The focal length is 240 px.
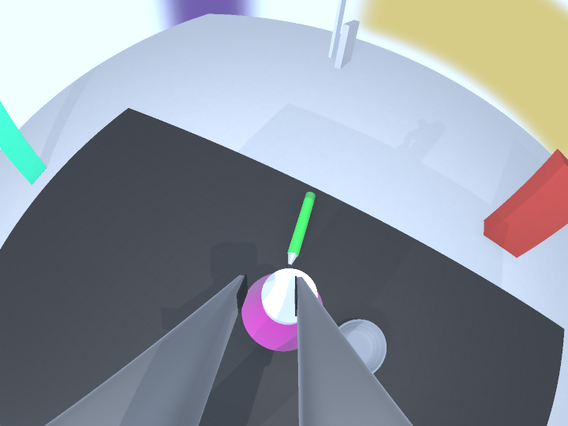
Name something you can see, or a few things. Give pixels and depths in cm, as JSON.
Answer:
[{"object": "bottle", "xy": [276, 308], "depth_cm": 11.9}, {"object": "marker", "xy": [300, 228], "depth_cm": 35.7}, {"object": "bowl", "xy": [366, 341], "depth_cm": 28.4}]

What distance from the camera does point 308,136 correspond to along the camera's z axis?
177.1 centimetres

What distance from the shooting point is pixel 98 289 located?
11.53 inches

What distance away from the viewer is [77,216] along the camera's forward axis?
35.5 cm

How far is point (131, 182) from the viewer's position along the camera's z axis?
0.403m

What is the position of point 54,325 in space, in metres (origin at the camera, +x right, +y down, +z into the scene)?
(-0.391, 0.191, 0.244)

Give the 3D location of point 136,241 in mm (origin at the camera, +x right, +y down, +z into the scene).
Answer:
(-242, 47, 342)

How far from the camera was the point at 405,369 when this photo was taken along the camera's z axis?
0.264 meters

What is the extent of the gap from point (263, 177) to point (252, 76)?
90.70 inches

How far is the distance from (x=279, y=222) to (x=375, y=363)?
0.252 m

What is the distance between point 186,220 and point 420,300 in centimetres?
39.6

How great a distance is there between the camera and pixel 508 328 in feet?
0.929

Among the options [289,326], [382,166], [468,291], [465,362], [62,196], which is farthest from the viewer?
[382,166]

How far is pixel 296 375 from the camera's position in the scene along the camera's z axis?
0.262 m

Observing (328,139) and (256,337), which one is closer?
(256,337)

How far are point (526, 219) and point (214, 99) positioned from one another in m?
2.739

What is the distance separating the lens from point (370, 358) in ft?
0.888

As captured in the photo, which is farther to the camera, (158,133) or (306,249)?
(158,133)
